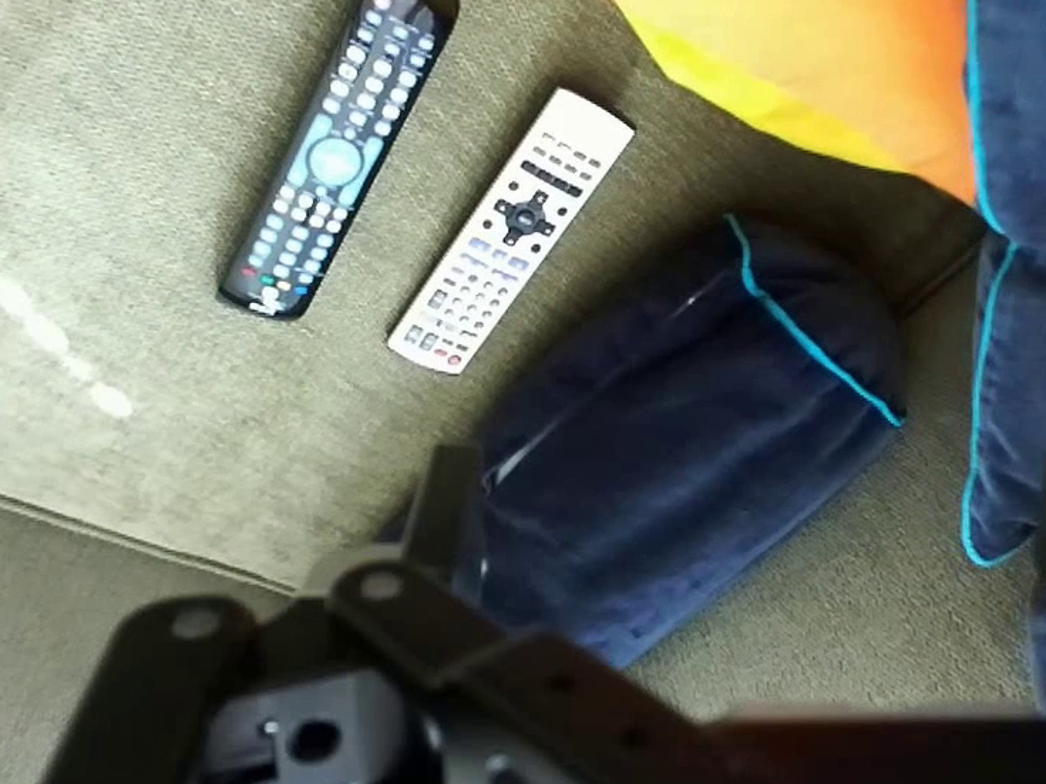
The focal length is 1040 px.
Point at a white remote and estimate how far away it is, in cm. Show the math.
Pixel: (567, 152)
Edge pixels: (474, 211), (542, 259)
Size in the image = sqrt((542 - 474)^2 + (259 - 211)^2) = 83 px
Real size ≈ 4.9 cm
Distance from the camera = focal length * real size / size in the image = 1040 * 4.9 / 83 = 61.4 cm
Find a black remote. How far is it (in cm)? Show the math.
Pixel: (402, 20)
Edge pixels: (301, 121), (383, 160)
Size in the image = sqrt((383 - 301)^2 + (160 - 121)^2) = 91 px
Real size ≈ 4.6 cm
Distance from the camera = focal length * real size / size in the image = 1040 * 4.6 / 91 = 52.6 cm
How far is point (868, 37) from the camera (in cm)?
38.5
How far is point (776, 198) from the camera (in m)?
0.637
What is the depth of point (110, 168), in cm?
54.3
